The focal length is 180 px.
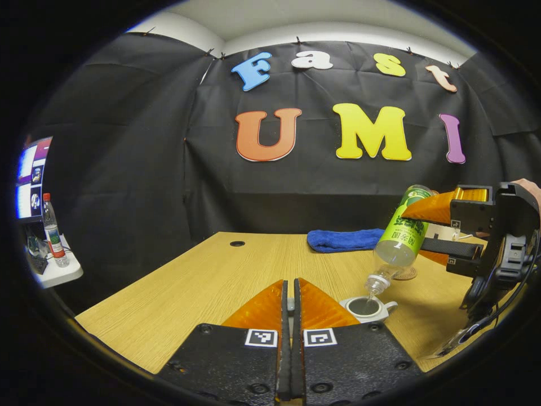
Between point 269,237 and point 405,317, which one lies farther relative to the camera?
point 269,237

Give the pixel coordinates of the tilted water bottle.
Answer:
[400,236]

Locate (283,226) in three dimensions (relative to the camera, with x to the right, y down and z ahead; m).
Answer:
(0.053, 0.111, 0.725)

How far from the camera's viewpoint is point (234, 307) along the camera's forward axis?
9.97 inches

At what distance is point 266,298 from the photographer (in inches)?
4.37

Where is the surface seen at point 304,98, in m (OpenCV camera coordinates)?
(0.141, -0.545, 0.684)

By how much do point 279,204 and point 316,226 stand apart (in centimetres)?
18.1

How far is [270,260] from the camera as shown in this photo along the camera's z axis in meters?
0.465

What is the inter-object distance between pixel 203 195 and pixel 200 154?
0.223 m

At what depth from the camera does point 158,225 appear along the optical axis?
27.14 inches

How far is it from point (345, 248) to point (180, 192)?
30.10 inches

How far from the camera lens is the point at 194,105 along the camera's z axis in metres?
0.800

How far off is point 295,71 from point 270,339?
1054mm

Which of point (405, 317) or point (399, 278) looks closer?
point (405, 317)

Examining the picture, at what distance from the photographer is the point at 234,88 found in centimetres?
76.7

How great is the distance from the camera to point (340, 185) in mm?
648

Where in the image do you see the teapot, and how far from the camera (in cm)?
(366, 308), 15.8 cm

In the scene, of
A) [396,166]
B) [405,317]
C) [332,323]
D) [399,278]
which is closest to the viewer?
[332,323]

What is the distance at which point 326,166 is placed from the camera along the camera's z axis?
0.663m
